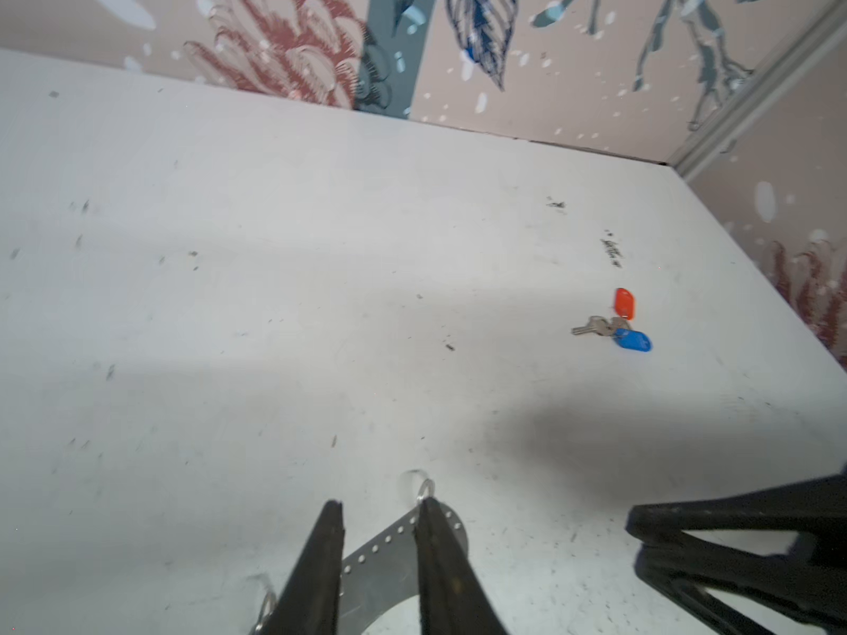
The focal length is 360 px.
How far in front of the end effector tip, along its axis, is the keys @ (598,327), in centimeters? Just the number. 27.6
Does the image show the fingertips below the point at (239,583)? no
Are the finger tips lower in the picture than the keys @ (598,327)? yes
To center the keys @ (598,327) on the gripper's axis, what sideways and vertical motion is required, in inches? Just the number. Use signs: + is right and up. 9.6, -4.1
